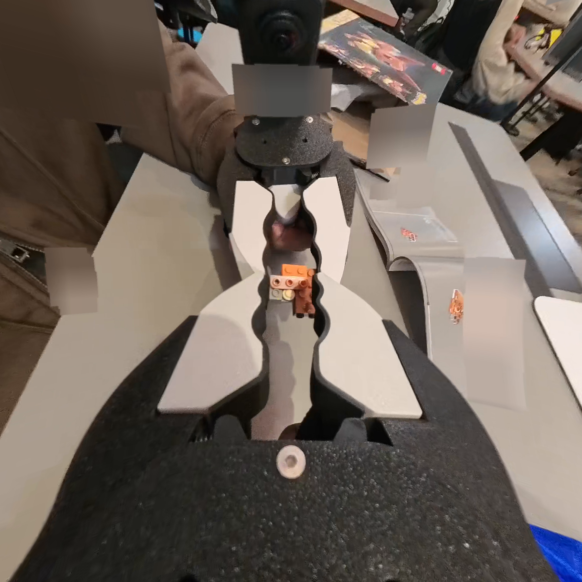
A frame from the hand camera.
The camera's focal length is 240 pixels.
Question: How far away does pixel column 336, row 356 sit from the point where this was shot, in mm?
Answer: 79

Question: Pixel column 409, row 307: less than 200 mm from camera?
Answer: no

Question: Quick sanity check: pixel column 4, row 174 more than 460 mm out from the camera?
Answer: no

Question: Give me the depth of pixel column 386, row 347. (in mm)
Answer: 83

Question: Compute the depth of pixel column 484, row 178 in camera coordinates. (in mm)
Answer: 501

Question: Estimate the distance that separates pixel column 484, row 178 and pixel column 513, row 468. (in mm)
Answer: 514

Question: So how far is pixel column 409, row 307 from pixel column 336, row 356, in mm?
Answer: 257

